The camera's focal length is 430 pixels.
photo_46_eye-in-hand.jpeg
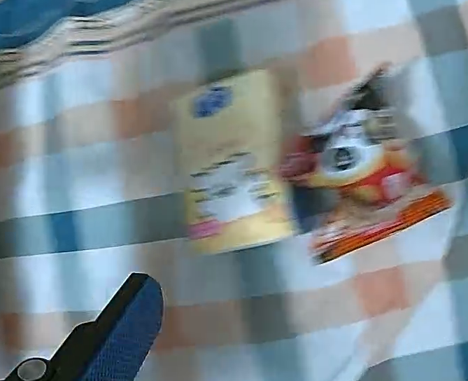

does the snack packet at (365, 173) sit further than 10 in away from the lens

No

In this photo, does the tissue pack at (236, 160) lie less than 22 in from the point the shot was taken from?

Yes

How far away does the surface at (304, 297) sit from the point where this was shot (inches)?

9.9 in

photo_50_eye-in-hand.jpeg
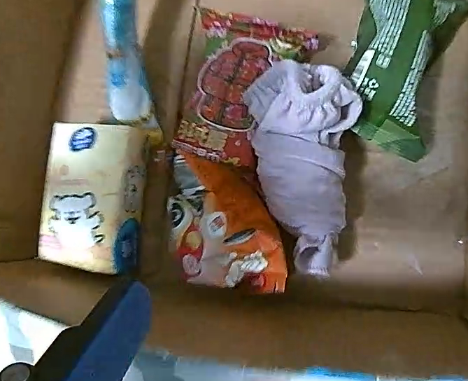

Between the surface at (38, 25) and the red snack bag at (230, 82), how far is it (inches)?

6.9 in

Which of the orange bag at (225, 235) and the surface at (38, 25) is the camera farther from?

The surface at (38, 25)

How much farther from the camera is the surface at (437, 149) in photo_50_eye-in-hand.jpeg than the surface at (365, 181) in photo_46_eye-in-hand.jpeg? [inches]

2.0 in

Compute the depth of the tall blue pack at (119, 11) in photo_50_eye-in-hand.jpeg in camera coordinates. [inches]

10.1 in

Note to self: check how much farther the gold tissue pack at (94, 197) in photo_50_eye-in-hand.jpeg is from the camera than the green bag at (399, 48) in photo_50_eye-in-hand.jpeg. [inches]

2.2 in

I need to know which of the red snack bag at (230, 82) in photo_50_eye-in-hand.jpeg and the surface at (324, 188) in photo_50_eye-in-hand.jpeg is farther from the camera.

The red snack bag at (230, 82) in photo_50_eye-in-hand.jpeg

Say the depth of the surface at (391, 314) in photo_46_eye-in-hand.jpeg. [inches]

9.5 in

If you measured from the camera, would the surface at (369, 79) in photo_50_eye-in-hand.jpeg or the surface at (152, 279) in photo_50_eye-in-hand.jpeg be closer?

The surface at (369, 79) in photo_50_eye-in-hand.jpeg

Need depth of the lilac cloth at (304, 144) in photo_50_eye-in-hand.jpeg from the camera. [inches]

8.5 in

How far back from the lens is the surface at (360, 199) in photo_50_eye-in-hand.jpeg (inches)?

10.1 in

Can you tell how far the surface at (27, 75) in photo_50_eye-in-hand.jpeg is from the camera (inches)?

12.0 in

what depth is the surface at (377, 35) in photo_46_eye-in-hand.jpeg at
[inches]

9.4 in

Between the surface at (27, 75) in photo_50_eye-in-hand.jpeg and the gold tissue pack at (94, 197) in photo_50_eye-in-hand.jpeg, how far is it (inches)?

5.0 in

